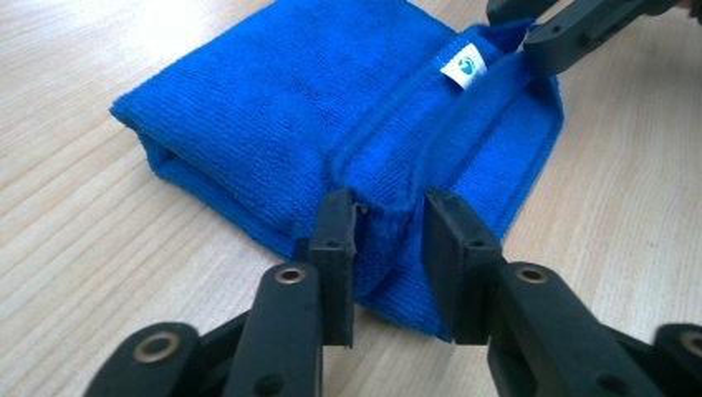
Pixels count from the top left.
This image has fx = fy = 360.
Query: How far would I have to move to get from the small white label seen at [466, 66] to the blue cloth seen at [310, 106] in a straight line? (in inches) Round it. Leave out the unit.
Result: 3
Query: Before the grasp: does the small white label seen at [466, 66] fit within a 1 inch grip aperture?
Result: yep
Query: what depth is the small white label seen at [466, 66] at
(in inches) Round it. Leave out the unit.
Result: 6
Query: The blue cloth seen at [310, 106] is how far from the camera? (in inches) Round it. Leave out the unit.
Result: 5
